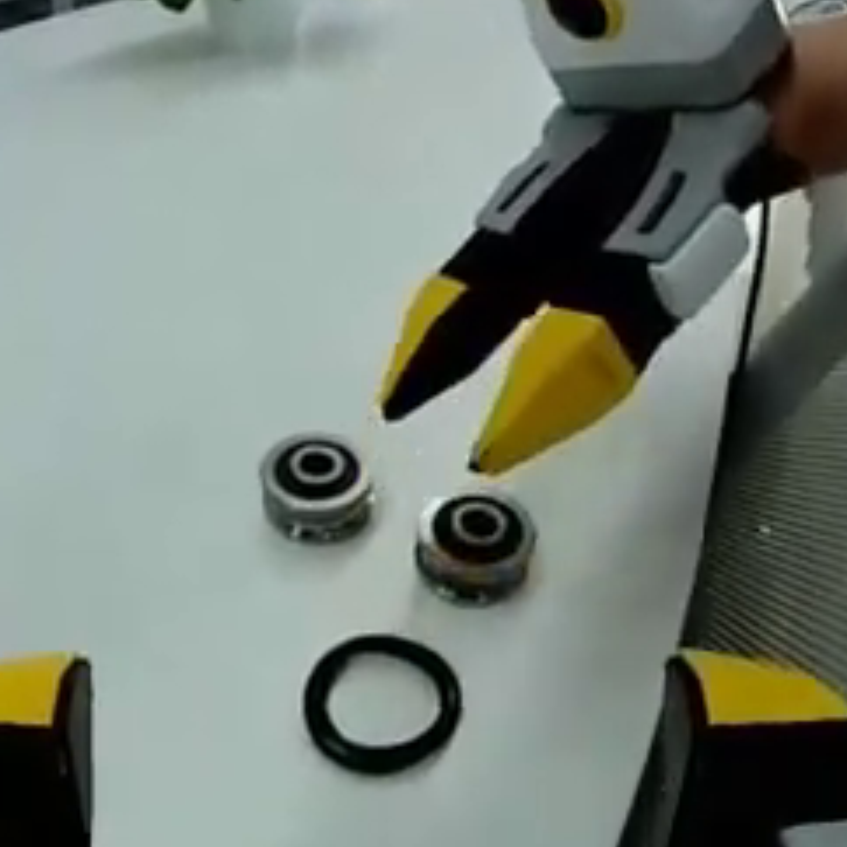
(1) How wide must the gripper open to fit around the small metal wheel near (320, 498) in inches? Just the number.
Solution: 1.6
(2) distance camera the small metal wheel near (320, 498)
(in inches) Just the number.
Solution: 10.3
